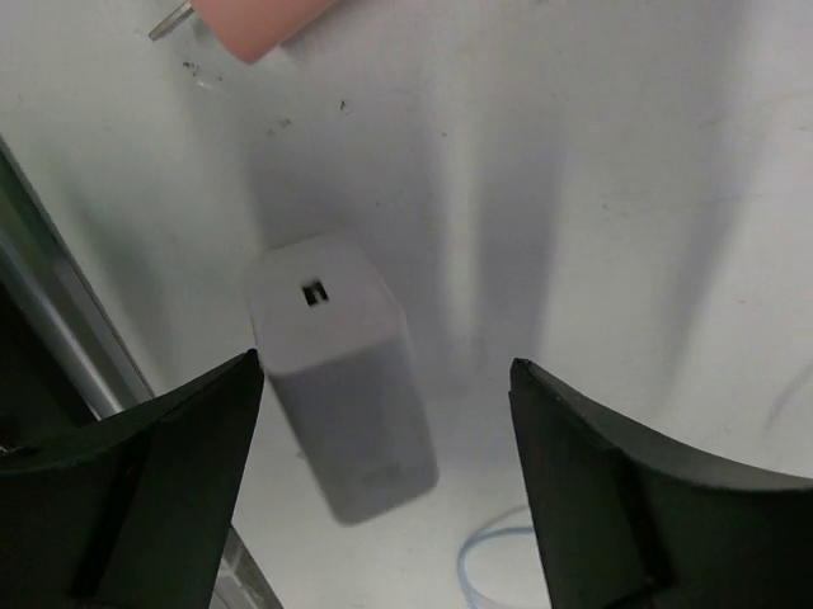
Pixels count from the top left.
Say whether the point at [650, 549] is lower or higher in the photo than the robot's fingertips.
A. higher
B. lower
B
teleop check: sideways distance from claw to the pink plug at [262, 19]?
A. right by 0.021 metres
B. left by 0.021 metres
B
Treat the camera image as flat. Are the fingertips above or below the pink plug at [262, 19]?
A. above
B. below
B
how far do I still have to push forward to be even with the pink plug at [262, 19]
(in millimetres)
19 millimetres.
